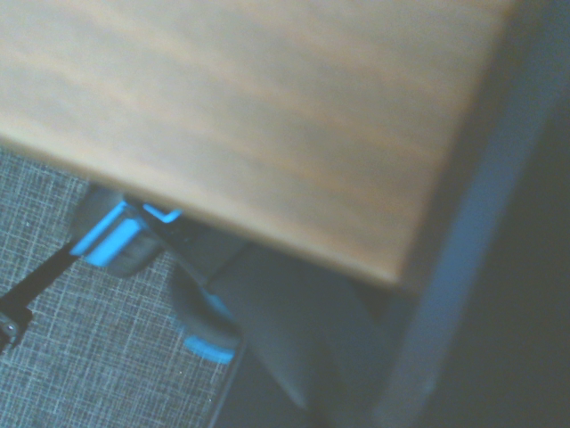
Roughly how far is the spot at 151,341 from the spot at 104,326 in the actual scene? Answer in metres. Just the number.

0.067

Checking: how far is the spot at 142,400 from the spot at 123,406? Answer in metres. Just the number.

0.028

Estimate the distance that separates the spot at 101,280 and the spot at 77,281. Answer in metres. Just the number.

0.034

What depth does the camera see the spot at 104,326 at? Answer in metres. Just the number.

0.750

How far is the spot at 30,411 from me, looking through this camera? Answer in metres. Just the number.

0.759

How far into the scene is the spot at 101,280, counting from the camera? Answer in metres. Just the number.

0.745

